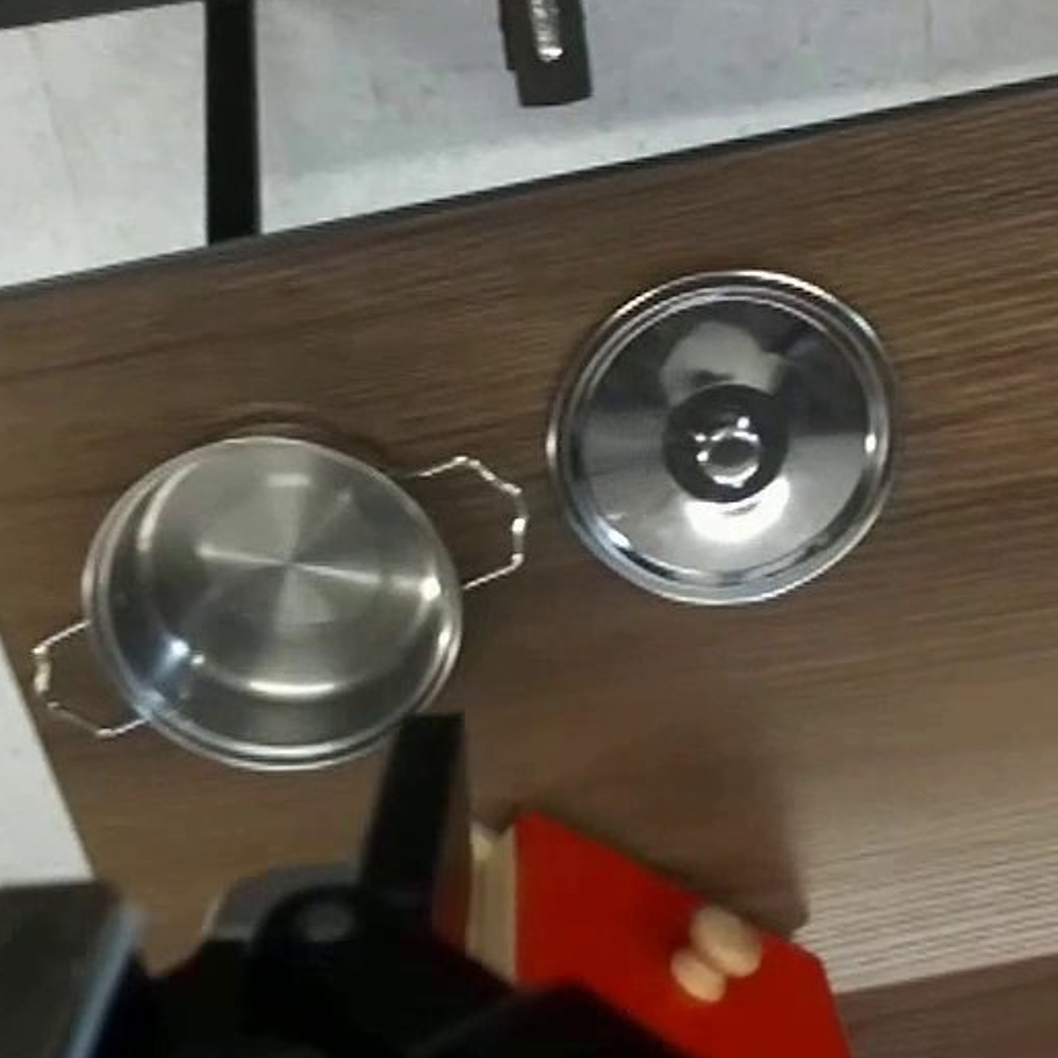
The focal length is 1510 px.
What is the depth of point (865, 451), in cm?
42.1
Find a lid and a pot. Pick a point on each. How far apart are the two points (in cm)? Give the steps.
Lid: at (725, 404), depth ≈ 41.6 cm
Pot: at (268, 624), depth ≈ 43.9 cm
Difference in the image plane ≈ 14.5 cm
Depth difference = 43.9 − 41.6 = 2.3 cm
Total distance = √(difference in the image plane² + depth difference²) = √(14.5² + 2.3²) = 14.7 cm
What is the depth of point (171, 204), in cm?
108.4
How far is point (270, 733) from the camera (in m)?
0.44
